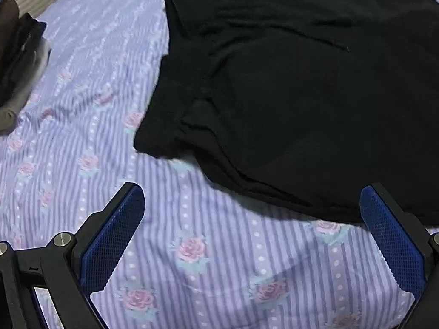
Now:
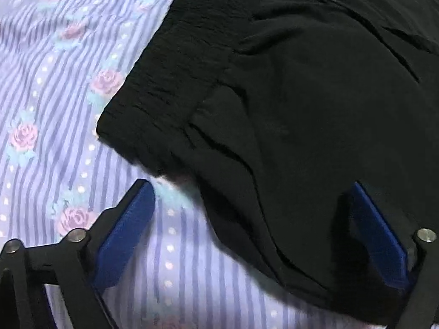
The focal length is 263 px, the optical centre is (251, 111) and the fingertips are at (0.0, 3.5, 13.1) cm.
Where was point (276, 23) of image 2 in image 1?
[223, 53]
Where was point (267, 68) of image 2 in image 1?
[222, 81]
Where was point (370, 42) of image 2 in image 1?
[294, 40]
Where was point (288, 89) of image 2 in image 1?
[233, 87]
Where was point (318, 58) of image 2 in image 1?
[250, 64]
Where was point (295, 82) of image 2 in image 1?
[236, 82]
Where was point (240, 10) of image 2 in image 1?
[201, 54]
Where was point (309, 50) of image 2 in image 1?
[245, 61]
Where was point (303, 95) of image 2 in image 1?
[242, 88]
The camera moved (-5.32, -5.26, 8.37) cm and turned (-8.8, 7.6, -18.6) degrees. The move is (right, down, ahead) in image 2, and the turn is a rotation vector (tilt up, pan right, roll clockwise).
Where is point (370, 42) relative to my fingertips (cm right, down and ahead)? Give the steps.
Match in image 1: (294, 40)
Lens distortion: too large to triangulate
Depth by eye ≈ 17.3 cm
Right of the camera ≈ 8.7 cm
Down from the camera ≈ -5.0 cm
Offset = (right, down, depth) - fingertips = (8.7, -5.0, 17.3) - (0.0, 3.5, 13.1) = (8.7, -8.5, 4.2) cm
Would closing now pinch that exact spot? no
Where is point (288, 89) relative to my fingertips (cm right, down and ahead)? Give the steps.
Match in image 1: (233, 87)
Lens distortion: small
Corrected for the turn = (233, 87) rotated by (8.8, -7.6, 18.6) degrees = (213, 35)
Shift in x = 213 - 288 = -75 px
Pixels from centre = 213 - 251 = -38 px
Depth = (focal length * move right - pixels from centre * move ahead) / shift = (263 * (-5.32) - (-38) * 8.37) / (-75) = (-1399.16 - (-318.06)) / (-75) = -1081.1 / (-75) = 14.4 cm
Right of the camera = (x - centre x) * depth / focal length = (288 - 251) * 14.4 / 263 = 2.0 cm
Down from the camera = (y - centre y) * depth / focal length = (89 - 111) * 14.4 / 263 = -1.2 cm
Offset = (right, down, depth) - fingertips = (2.0, -1.2, 14.4) - (0.0, 3.5, 13.1) = (2.0, -4.7, 1.3) cm
Would closing now pinch that exact spot? no
